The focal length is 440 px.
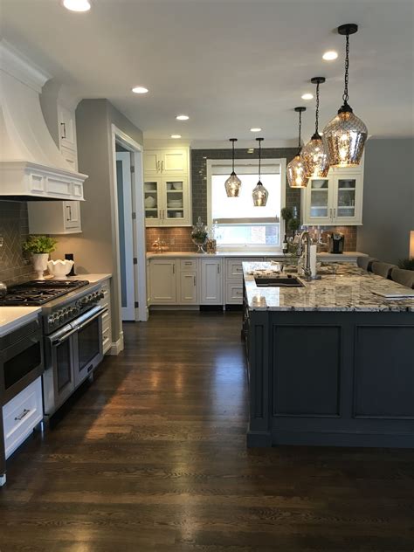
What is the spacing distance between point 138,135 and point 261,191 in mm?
1855

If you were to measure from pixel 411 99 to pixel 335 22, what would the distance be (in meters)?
2.28

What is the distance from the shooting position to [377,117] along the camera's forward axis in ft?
17.8

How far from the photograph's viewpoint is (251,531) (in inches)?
81.3

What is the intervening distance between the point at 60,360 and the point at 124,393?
0.77 metres

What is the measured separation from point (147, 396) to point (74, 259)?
182 centimetres

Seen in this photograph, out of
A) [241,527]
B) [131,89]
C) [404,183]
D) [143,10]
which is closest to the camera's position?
[241,527]

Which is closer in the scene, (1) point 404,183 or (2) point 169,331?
(2) point 169,331

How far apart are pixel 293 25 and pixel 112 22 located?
1.14m

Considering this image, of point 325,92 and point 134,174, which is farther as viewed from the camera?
point 134,174

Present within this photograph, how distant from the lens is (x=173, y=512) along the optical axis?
7.25 ft

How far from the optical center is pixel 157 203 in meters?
7.25

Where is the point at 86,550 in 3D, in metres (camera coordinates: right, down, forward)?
(-0.54, 1.23, 1.96)

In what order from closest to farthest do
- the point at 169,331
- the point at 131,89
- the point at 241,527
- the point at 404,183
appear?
the point at 241,527 < the point at 131,89 < the point at 169,331 < the point at 404,183

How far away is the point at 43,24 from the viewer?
2746 mm

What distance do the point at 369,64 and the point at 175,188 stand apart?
4148 mm

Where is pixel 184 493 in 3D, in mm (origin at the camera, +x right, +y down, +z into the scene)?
(-120, 1171, 2367)

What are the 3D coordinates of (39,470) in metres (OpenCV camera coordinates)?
(-0.99, 1.15, 2.59)

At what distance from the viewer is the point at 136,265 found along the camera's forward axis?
632 centimetres

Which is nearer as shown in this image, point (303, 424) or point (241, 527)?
point (241, 527)

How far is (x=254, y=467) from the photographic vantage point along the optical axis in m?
2.61

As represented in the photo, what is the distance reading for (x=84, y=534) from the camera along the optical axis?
81.2 inches

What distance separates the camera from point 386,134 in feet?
21.6
